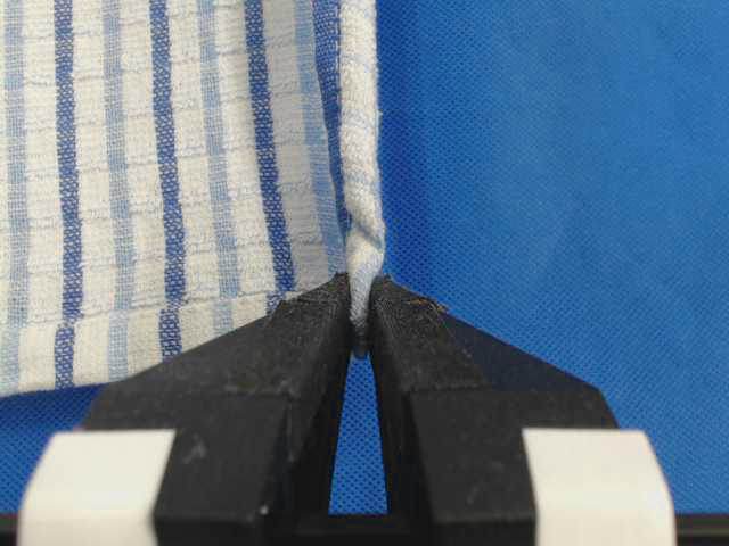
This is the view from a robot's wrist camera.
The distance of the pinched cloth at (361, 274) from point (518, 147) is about 0.094 m.
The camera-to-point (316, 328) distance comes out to 0.118 m.
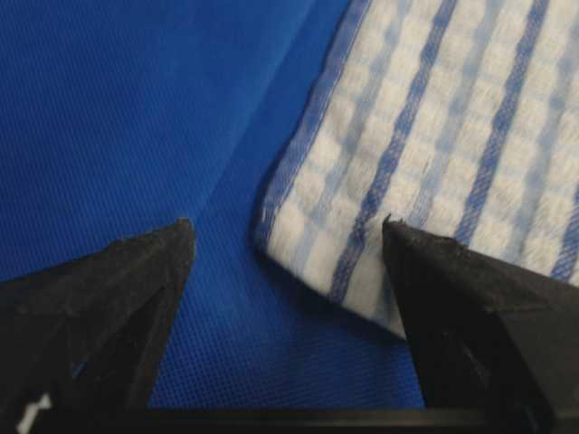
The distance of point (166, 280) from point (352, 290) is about 0.056 m.
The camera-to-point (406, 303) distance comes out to 0.142 m.
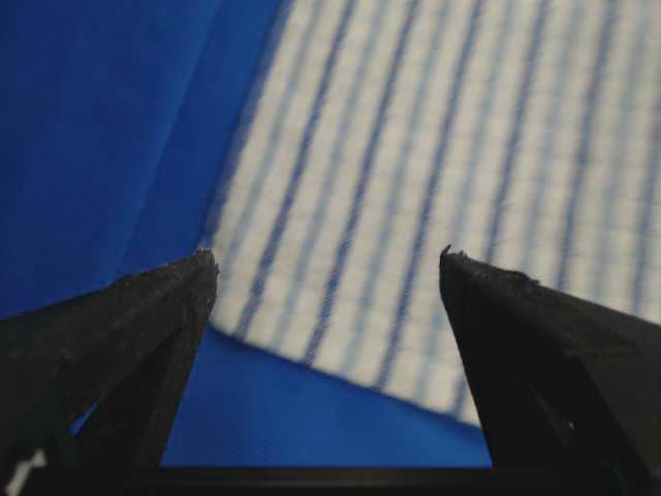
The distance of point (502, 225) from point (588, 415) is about 0.189 m.
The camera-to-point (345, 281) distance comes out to 0.270 m.
